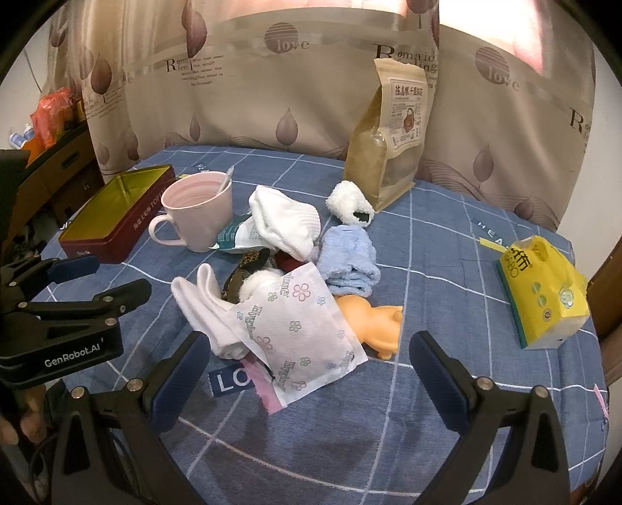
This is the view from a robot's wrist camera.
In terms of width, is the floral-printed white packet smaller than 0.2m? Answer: Yes
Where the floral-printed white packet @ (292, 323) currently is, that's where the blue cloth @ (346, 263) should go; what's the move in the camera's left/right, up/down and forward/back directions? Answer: Left by 0.046m; down by 0.044m; back by 0.039m
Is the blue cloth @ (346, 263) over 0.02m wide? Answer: Yes
